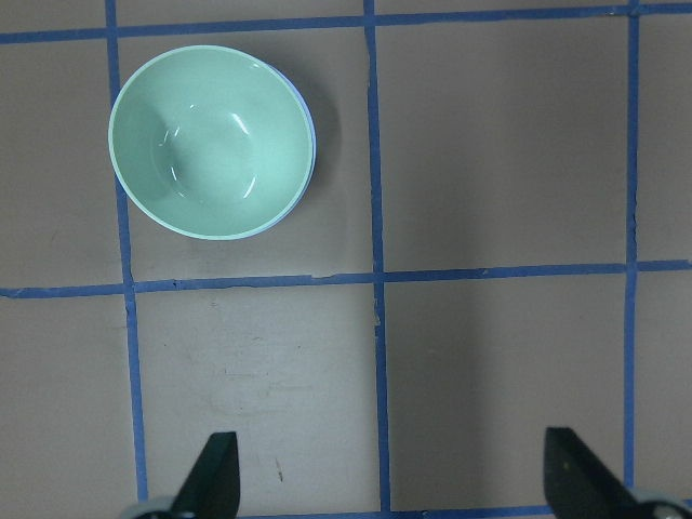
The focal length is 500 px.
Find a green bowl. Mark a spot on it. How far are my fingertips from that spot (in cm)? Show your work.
Where the fingertips would meet: at (387, 441), depth ~ 16.0 cm
Green bowl: at (212, 130), depth ~ 46.2 cm
Ahead = object depth - fingertip depth = 46.2 - 16.0 = 30.2 cm
Right of the fingertips ~ -13.8 cm
Down from the fingertips ~ -17.8 cm
Distance = sqrt(ahead**2 + right**2 + down**2) = sqrt(30.2**2 + (-13.8)**2 + (-17.8)**2) = 37.7 cm
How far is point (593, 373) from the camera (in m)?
0.49
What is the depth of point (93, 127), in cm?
47.8
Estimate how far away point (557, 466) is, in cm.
13.5
